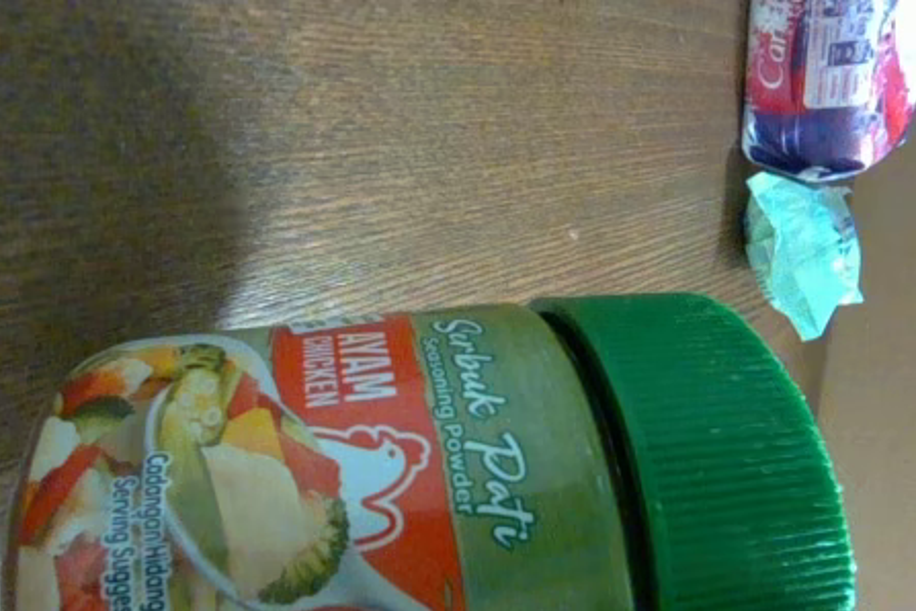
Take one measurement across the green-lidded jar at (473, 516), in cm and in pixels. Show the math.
Physical size ~ 9.2 cm
Endpoints: (13, 516), (843, 516)
Size in pixels = 843 - 13 = 830 px
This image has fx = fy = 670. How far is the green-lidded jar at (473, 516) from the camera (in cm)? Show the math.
Distance = focal length * physical size / size in pixels = 670 * 9.2 / 830 = 7.4 cm
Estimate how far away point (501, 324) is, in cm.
9.0
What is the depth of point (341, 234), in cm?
14.8
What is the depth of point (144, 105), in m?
0.111
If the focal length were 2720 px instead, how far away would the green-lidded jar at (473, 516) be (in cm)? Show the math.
Distance = focal length * physical size / size in pixels = 2720 * 9.2 / 830 = 30.1 cm
